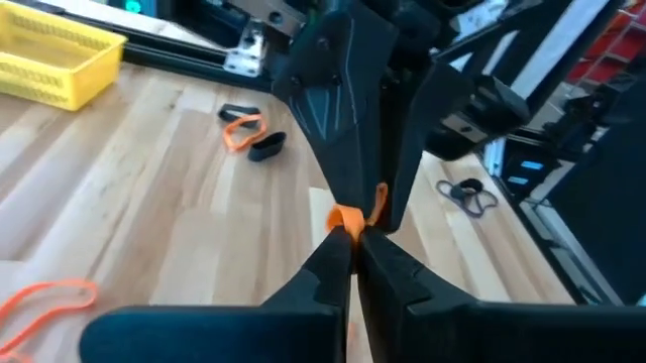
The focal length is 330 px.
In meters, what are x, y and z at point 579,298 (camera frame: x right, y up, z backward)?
(0.303, -0.137, -0.385)

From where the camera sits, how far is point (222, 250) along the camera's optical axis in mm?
294

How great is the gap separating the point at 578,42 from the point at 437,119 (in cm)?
261.0

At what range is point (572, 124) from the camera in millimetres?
645

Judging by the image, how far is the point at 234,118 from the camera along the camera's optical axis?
17.04 inches

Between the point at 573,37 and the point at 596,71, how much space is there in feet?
5.157

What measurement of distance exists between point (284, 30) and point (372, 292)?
0.114m

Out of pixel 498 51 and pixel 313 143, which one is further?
pixel 498 51

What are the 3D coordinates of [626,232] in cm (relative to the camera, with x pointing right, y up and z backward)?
(157.7, -25.2, -169.4)

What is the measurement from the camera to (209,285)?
26.8 centimetres

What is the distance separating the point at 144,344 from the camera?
3.6cm

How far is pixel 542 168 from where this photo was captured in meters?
0.678

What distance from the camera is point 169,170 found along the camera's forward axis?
1.126ft

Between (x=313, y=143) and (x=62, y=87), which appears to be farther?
(x=62, y=87)

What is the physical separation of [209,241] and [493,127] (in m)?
0.245

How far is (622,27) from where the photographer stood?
112.52 inches

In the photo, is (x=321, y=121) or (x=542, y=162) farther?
(x=542, y=162)
